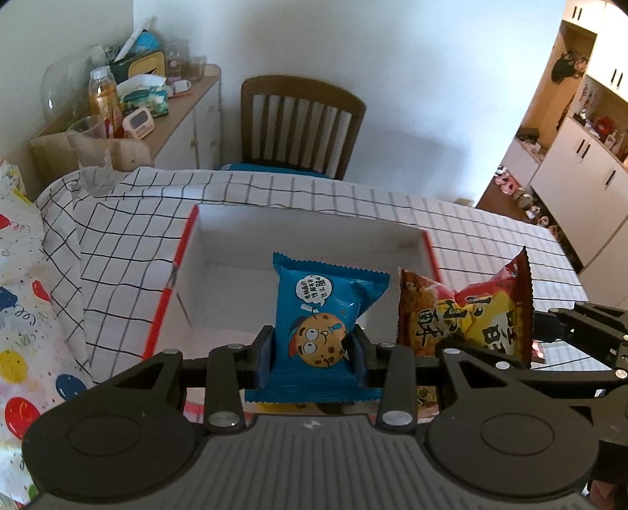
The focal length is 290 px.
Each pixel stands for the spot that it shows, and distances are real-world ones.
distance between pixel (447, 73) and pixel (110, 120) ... 107.8cm.
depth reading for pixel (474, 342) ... 14.1cm.
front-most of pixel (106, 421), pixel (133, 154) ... Pixel (106, 421).
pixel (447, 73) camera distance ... 86.6cm.
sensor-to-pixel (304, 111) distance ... 98.1cm.
